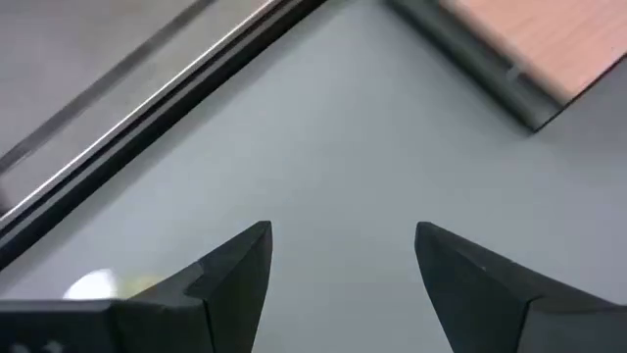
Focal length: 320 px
The range from the camera to the white-capped yellow bottle near (99, 287) is 6.8 inches.
Seen from the camera, the spot at (292, 206) lies at a depth of 9.0 inches.
The depth at the spot at (340, 170) is 9.2 inches.
The spot at (267, 323) sits 8.2 inches from the camera.
In camera coordinates, the spot at (517, 149) has a depth of 8.7 inches.
